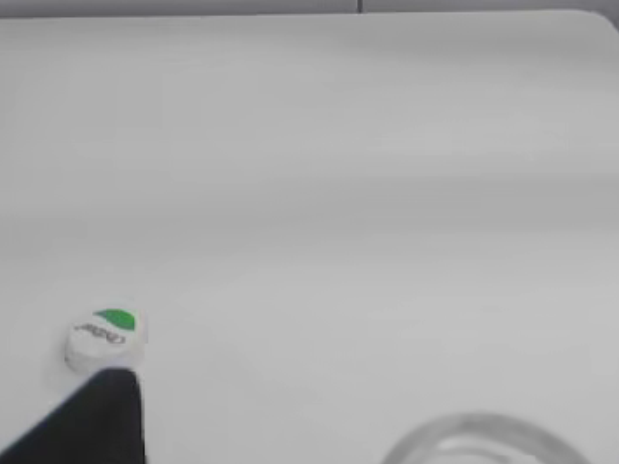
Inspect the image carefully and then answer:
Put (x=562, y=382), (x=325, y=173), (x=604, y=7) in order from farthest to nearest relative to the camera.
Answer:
(x=604, y=7) → (x=325, y=173) → (x=562, y=382)

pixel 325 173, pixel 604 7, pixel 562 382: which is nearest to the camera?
pixel 562 382

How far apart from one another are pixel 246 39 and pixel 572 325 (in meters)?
0.327

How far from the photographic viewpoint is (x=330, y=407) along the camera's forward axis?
314mm

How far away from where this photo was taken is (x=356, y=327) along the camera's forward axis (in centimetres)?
34.7

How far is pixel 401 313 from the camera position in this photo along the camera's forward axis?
35.3 cm

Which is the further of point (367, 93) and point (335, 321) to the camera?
point (367, 93)

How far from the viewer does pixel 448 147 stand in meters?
0.464

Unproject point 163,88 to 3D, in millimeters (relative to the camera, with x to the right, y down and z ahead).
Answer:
(-88, -87, 519)

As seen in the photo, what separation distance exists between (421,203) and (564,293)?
90 millimetres

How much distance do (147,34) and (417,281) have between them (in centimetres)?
31.4

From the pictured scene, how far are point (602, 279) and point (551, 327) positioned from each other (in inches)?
1.65

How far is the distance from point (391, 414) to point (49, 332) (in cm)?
14.0

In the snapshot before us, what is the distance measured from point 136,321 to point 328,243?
9.6cm

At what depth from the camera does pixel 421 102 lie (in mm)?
509

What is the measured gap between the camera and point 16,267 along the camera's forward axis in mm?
384

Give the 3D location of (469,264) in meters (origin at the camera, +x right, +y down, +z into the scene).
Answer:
(0.072, 0.014, 0.379)

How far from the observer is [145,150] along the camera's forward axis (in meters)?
0.458

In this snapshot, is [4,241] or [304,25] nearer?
[4,241]

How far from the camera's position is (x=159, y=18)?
611 millimetres

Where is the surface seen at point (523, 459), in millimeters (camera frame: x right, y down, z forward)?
(72, 76, 288)

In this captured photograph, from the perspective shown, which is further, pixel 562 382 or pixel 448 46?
pixel 448 46

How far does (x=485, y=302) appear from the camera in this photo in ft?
1.173
